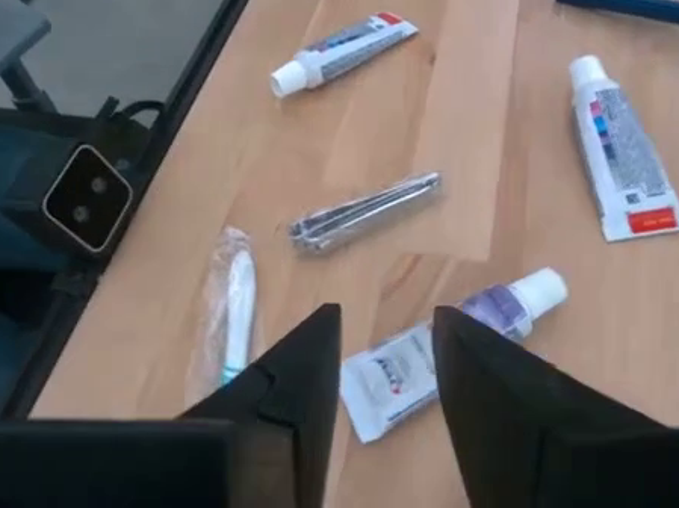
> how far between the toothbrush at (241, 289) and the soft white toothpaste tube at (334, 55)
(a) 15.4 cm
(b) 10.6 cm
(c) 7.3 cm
(a)
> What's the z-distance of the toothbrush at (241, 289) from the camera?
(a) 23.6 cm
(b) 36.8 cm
(a)
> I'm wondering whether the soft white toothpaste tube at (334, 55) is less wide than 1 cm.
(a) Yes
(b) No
(b)
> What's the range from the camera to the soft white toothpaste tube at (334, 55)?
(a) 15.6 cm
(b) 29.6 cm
(b)
